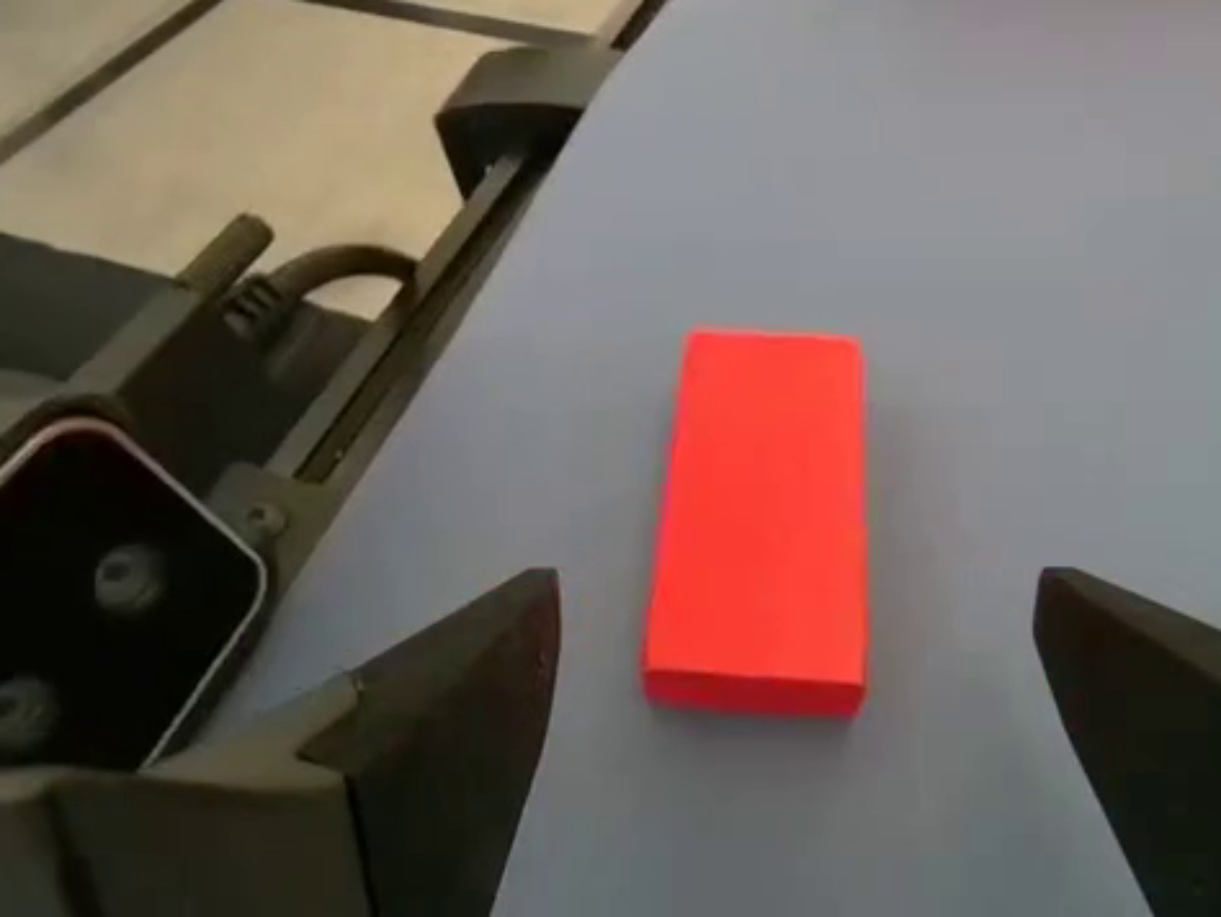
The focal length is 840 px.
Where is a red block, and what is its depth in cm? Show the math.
Position in the image: (756, 632)
Edge pixels: (662, 520), (863, 527)
Span in the image = sqrt((863 - 662)**2 + (527 - 520)**2) = 201 px
True span ~ 3.0 cm
Depth = focal length * true span / span in the image = 840 * 3.0 / 201 = 12.5 cm
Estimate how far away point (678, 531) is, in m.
0.123
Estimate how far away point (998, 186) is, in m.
0.182
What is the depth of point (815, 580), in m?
0.118
